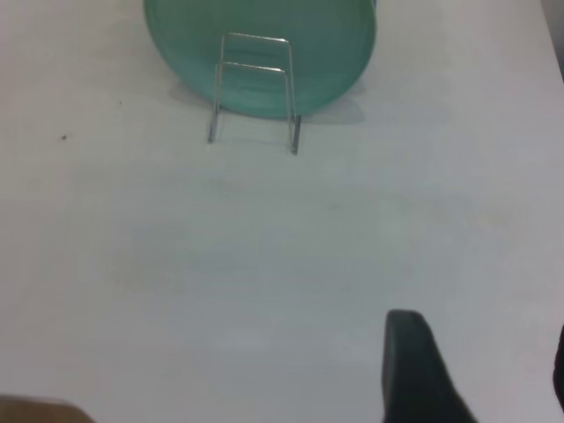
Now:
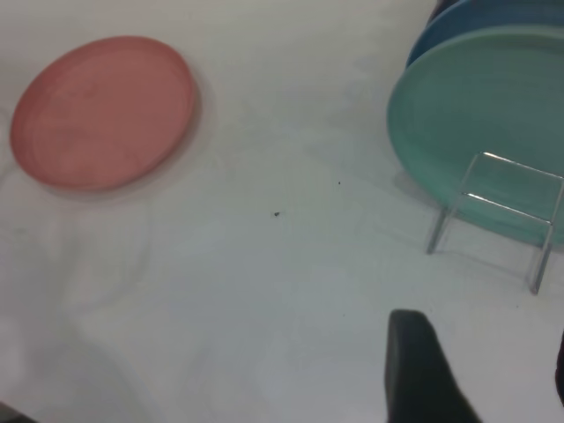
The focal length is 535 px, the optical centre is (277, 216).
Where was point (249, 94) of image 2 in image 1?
[14, 41]
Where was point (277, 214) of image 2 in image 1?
[64, 138]
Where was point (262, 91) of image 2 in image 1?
[26, 37]
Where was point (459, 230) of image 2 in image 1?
[230, 121]
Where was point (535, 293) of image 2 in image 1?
[295, 152]
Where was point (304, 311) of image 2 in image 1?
[109, 211]
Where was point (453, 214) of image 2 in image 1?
[221, 107]
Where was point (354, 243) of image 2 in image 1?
[144, 147]
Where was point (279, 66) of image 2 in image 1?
[40, 15]
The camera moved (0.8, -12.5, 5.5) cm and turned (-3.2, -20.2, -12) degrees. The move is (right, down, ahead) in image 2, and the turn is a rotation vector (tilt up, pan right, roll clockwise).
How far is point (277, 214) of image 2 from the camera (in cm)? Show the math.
In image 1: (64, 138)
Lens distortion: small
Without the rotation = (64, 138) rotated by (3.2, 20.2, 12) degrees = (283, 92)
Disparity in y = 92 - 214 = -122 px
Pixels from centre = 92 - 216 = -124 px
Depth = (focal length * move down - pixels from centre * move ahead) / disparity = (535 * (-12.5) - (-124) * 5.5) / (-122) = (-6687.5 - (-682)) / (-122) = -6005.5 / (-122) = 49.2 cm
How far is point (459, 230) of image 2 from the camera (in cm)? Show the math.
In image 1: (230, 121)
Lens distortion: small
Without the rotation = (230, 121) rotated by (3.2, 20.2, 12) degrees = (447, 98)
Disparity in y = 98 - 230 = -132 px
Pixels from centre = 98 - 216 = -118 px
Depth = (focal length * move down - pixels from centre * move ahead) / disparity = (535 * (-12.5) - (-118) * 5.5) / (-132) = (-6687.5 - (-649)) / (-132) = -6038.5 / (-132) = 45.7 cm
